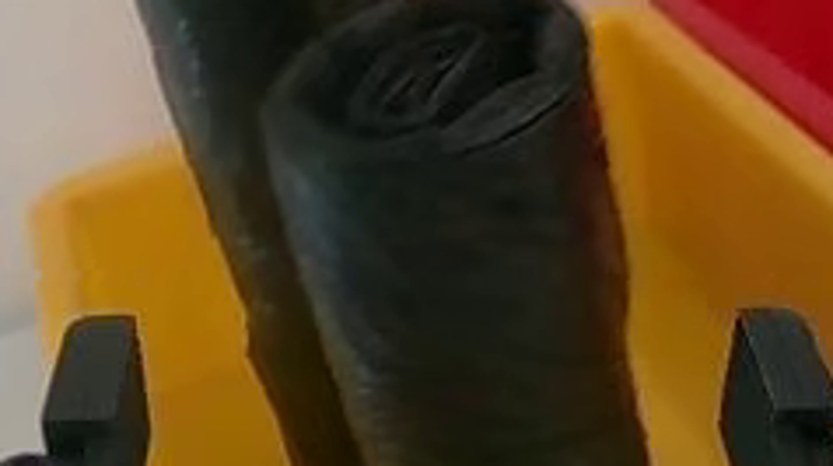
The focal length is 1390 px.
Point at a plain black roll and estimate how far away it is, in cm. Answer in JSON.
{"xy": [439, 145], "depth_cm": 16.9}
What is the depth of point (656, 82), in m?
0.374
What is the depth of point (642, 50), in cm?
37.6
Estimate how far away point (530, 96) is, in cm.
17.4
